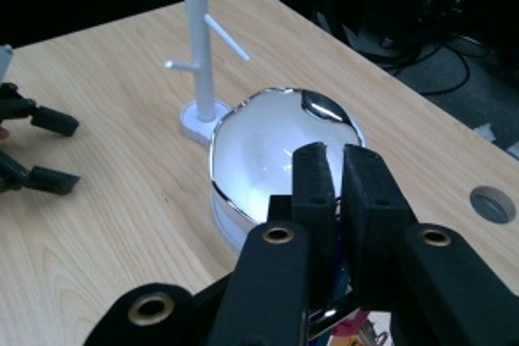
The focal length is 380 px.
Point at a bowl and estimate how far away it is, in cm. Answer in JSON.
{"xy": [286, 118], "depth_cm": 33.8}
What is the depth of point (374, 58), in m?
1.64
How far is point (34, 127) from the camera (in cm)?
41.8
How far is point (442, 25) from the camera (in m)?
1.72
